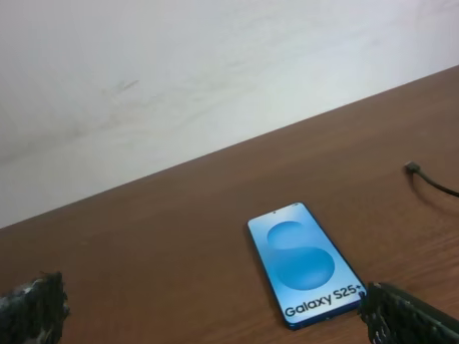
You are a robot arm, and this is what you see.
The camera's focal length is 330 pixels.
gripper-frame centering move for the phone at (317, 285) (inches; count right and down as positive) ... 3.5, 5.7
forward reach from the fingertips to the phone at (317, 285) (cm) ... 15.5
